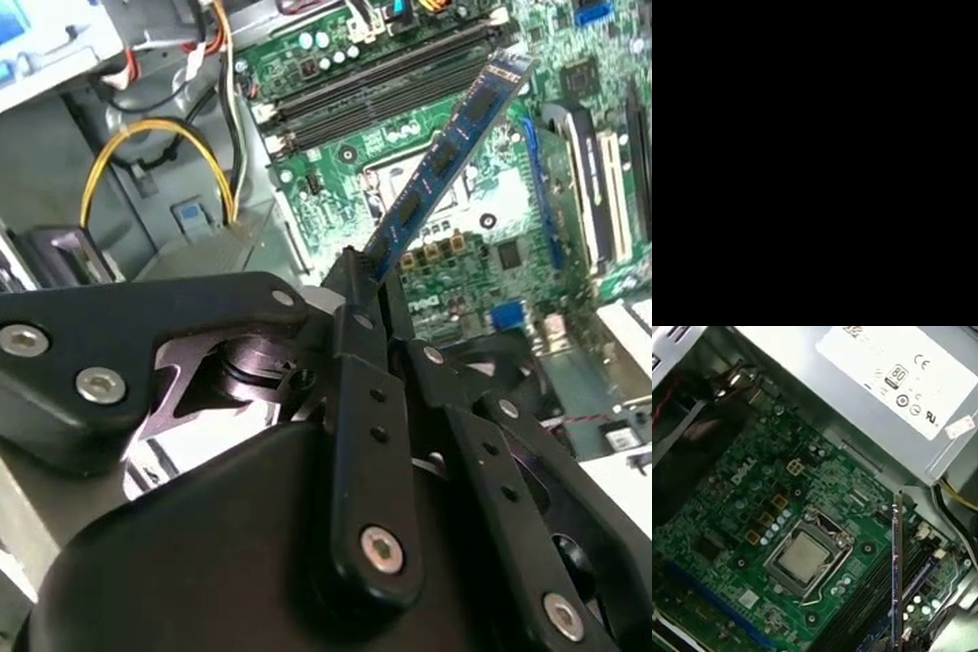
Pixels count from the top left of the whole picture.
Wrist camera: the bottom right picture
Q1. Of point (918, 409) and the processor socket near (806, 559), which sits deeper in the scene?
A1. Farther: the processor socket near (806, 559)

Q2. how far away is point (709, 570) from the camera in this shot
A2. 0.386 metres or so.

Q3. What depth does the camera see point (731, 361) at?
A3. Looks like 0.291 metres.

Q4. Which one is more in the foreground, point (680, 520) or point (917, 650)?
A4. Looks like point (917, 650).

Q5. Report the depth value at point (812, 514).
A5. Depth: 0.376 metres.

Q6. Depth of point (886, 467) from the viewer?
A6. That's 0.379 metres.

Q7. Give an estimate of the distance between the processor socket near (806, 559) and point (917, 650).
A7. The distance is about 0.235 metres.

